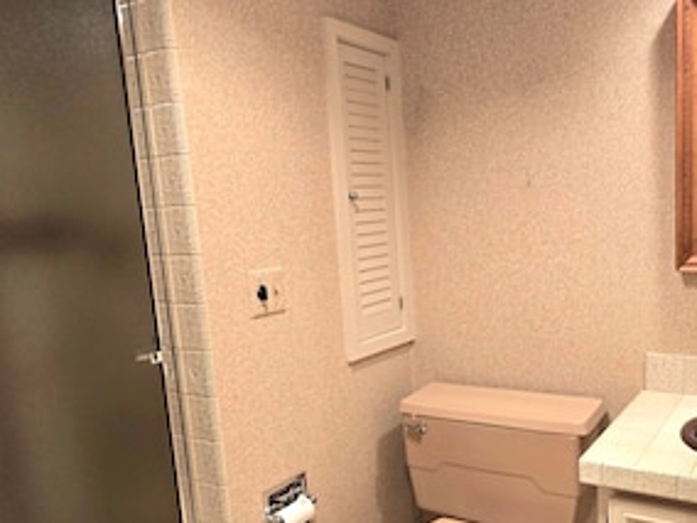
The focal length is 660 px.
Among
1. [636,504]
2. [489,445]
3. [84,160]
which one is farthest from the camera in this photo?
[489,445]

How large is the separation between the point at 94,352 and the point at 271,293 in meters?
0.47

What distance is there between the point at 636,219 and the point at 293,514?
4.34 ft

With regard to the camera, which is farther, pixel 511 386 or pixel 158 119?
pixel 511 386

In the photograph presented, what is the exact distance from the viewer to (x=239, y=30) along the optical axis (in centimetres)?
183

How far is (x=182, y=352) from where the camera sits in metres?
1.74

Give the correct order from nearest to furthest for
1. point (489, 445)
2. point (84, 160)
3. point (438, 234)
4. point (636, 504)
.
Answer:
point (636, 504), point (84, 160), point (489, 445), point (438, 234)

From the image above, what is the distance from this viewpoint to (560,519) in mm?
1831

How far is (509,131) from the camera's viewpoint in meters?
2.12

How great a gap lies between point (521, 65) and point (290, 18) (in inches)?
27.8

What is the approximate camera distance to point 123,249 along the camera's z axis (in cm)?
169

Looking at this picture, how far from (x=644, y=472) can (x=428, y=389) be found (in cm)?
98

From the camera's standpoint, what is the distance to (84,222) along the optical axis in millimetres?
1614

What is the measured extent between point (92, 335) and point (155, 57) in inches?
26.0

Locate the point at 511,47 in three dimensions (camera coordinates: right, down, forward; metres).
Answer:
(0.53, -0.66, 2.10)

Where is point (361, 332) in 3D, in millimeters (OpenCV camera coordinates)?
(59, 244, 2183)

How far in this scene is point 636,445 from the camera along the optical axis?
1.47m

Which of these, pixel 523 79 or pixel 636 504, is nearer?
pixel 636 504

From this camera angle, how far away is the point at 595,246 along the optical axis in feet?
6.47

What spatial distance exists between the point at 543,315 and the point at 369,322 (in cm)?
58

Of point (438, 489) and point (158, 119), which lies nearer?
point (158, 119)

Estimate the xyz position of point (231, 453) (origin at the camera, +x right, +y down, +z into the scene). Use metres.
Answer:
(-0.29, 0.51, 1.75)

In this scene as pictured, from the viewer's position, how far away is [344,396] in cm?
213
